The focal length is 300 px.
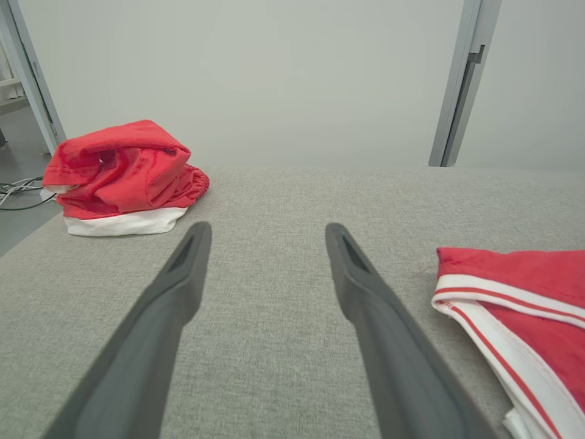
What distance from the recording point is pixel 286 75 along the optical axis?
25.73 inches

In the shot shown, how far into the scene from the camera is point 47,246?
0.31 m

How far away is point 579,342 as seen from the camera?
6.55 inches

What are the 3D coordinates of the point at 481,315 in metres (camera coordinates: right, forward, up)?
(0.118, 0.190, -0.060)

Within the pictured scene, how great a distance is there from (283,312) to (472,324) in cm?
12.1

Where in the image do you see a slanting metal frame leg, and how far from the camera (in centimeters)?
[31, 78], 72.2 centimeters

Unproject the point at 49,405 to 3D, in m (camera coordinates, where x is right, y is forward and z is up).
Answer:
(-0.148, 0.168, -0.114)

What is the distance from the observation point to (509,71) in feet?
2.00

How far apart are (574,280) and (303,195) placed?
0.812ft

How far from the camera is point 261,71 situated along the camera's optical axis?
0.65 metres

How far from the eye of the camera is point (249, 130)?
733mm

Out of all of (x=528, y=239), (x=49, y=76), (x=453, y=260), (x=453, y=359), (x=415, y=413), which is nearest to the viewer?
(x=415, y=413)

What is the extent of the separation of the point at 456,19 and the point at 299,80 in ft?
1.06

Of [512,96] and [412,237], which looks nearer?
[412,237]

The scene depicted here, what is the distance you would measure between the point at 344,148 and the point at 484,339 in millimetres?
608

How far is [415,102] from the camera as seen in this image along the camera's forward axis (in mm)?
660

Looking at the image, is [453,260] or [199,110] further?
[199,110]

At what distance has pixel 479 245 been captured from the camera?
0.27 meters
